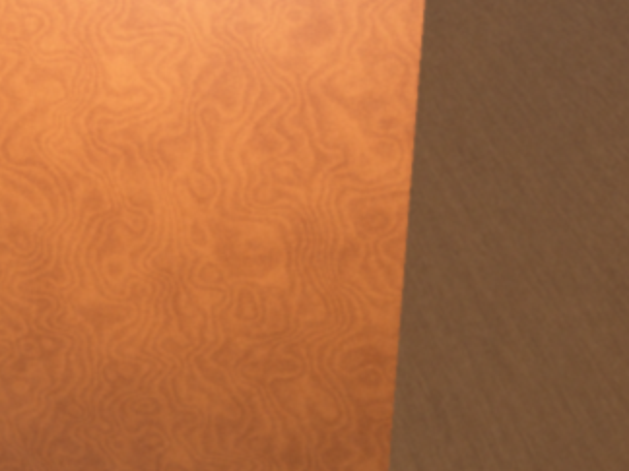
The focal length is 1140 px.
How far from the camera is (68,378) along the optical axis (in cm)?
41.8

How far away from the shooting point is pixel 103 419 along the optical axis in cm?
42.8

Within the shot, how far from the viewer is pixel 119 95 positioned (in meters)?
0.353

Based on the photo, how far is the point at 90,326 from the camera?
1.326ft

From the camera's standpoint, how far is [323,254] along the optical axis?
380mm

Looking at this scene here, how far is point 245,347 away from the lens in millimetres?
404

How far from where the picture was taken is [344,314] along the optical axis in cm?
39.3

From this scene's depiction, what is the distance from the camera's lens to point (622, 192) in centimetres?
285.0
